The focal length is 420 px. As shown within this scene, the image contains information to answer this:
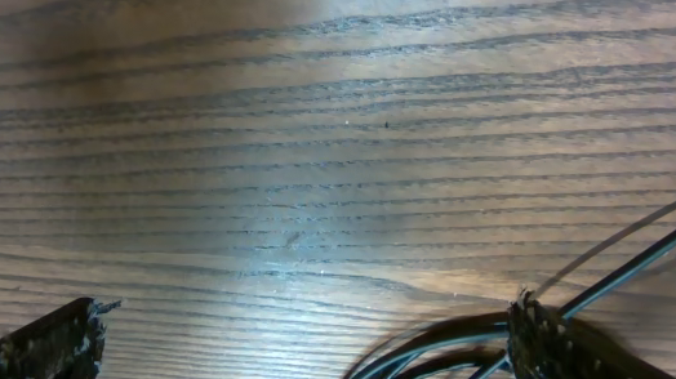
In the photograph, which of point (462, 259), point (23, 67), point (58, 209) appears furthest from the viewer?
point (462, 259)

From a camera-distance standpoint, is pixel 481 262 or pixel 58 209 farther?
pixel 481 262

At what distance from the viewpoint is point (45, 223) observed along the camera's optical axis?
0.441ft

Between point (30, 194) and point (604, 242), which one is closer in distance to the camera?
point (30, 194)

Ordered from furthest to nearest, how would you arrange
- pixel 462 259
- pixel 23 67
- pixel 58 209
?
pixel 462 259 → pixel 58 209 → pixel 23 67

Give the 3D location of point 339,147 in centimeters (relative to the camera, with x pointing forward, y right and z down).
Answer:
(13.5, 0.0, -1.4)

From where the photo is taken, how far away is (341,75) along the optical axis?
12.4 cm

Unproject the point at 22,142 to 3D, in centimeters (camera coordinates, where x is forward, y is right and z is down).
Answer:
(12.1, -9.7, -1.4)

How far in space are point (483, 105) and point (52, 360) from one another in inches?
5.07

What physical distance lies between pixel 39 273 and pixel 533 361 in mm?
156

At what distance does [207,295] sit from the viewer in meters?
0.156

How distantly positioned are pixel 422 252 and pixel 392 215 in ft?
0.067

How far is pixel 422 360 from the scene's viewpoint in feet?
0.611

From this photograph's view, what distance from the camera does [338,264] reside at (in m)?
0.157

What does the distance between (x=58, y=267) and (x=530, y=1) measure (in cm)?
17.6

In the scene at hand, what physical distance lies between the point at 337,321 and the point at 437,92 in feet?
0.318

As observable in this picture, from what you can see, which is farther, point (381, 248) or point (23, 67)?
point (381, 248)

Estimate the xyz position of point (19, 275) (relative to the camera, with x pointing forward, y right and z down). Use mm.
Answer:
(143, -114, 31)

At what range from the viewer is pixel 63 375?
0.079 meters

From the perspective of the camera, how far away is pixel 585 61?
131 mm

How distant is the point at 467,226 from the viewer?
0.155 m

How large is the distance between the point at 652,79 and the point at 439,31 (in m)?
0.073

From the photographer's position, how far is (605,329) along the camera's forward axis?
0.190m
